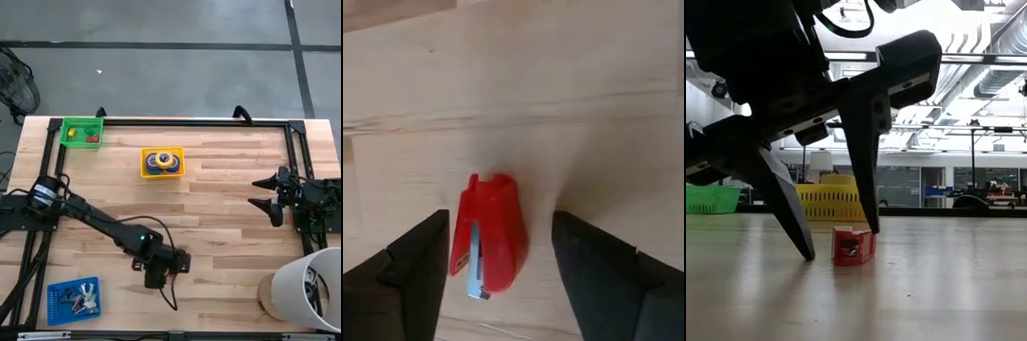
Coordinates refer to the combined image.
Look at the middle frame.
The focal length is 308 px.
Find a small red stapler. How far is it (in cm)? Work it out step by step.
Position in the image: (490, 240)
Edge pixels: (480, 298), (502, 173)
Size in the image = sqrt((502 - 480)**2 + (298 - 173)**2) = 127 px
Actual size ~ 4.4 cm
Distance from the camera = focal length * actual size / size in the image = 308 * 4.4 / 127 = 10.7 cm
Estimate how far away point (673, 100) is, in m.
0.088
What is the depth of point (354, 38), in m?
0.127
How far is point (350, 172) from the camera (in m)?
0.140
